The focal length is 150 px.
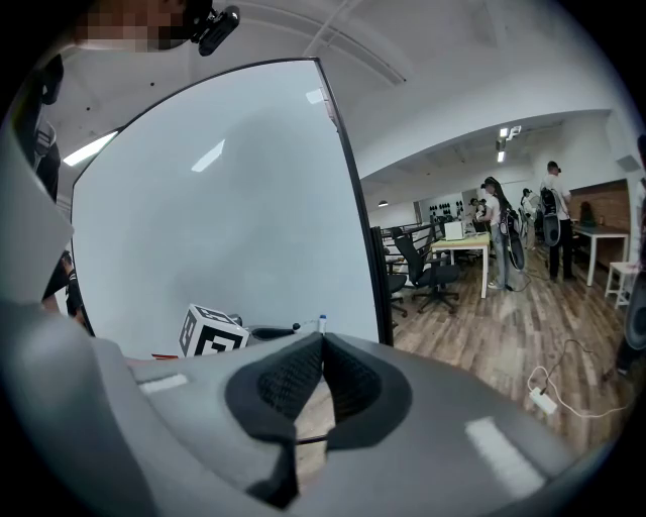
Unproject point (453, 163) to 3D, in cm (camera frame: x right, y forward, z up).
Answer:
(323.1, 276.8, 235.5)

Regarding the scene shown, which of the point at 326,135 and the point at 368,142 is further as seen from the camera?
the point at 368,142

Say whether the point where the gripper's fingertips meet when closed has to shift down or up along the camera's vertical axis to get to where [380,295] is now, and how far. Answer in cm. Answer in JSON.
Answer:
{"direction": "down", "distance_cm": 4.0}

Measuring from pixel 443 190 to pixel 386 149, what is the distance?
233.1 centimetres

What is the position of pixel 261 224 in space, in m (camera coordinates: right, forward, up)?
(-0.128, 0.296, 0.066)

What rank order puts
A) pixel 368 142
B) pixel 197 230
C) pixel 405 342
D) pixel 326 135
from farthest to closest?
pixel 368 142
pixel 405 342
pixel 326 135
pixel 197 230

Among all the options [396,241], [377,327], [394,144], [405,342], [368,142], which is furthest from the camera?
[368,142]

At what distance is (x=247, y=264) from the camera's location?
298 millimetres

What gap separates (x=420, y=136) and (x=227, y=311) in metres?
2.885

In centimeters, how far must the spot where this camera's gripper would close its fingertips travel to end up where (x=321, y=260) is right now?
22.2

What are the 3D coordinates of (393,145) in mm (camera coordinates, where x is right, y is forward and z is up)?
(1140, 2083, 1851)

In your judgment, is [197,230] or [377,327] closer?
[197,230]

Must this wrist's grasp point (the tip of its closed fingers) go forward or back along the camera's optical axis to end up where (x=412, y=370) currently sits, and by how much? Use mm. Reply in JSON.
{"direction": "back", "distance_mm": 49}

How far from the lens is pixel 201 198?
26.7cm

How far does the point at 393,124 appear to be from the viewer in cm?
190.8

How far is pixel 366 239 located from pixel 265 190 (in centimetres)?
24.3

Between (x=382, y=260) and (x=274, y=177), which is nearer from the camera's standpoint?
(x=274, y=177)

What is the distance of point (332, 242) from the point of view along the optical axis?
12.77 inches

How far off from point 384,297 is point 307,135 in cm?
42.2

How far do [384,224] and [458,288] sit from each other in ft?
9.354

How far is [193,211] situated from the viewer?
26.6 cm

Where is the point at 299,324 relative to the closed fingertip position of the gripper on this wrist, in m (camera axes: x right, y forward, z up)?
(-0.050, 0.215, -0.098)

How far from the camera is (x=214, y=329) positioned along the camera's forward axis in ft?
0.462

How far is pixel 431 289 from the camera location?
1999 mm

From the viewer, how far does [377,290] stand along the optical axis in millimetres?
349

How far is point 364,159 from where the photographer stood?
2.562 m

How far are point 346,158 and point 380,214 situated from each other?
439.8cm
